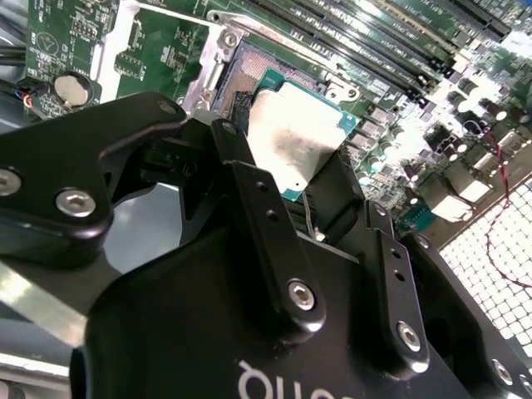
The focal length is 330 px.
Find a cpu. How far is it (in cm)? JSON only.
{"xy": [287, 141], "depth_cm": 15.2}
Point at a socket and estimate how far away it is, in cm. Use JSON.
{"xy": [250, 79], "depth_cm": 20.3}
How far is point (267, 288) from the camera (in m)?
0.066
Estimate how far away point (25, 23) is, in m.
0.200
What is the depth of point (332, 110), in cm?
14.4
